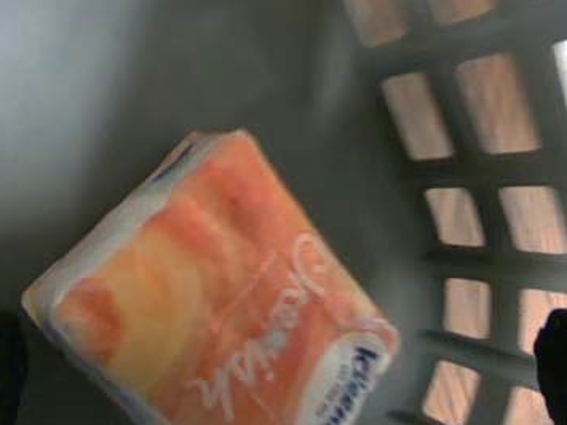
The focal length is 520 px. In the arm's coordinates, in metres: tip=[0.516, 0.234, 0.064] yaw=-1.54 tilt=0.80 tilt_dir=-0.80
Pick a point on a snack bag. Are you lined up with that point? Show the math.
Snack bag: pixel (203, 307)
Going straight down, the gripper lands at: (248, 332)
Error right in the image: about -0.010 m
Error up in the image: about 0.005 m
Image right, in the arm's axes = (cos(yaw), sin(yaw)) = (cos(-1.54), sin(-1.54)) = (0.031, -1.000)
Image up, in the arm's axes = (-sin(yaw), cos(yaw)) = (1.000, 0.031)
Move = error right * image right + error up * image up = -0.010 * (0.031, -1.000) + 0.005 * (1.000, 0.031) = (0.005, 0.010) m
Goal = tip + move = (0.516, 0.234) + (0.005, 0.010) = (0.521, 0.244) m
Length of the move = sqrt(0.005^2 + 0.010^2) = 0.011 m
Lined up (within 0.02 m)? 0.011 < 0.02, so yes
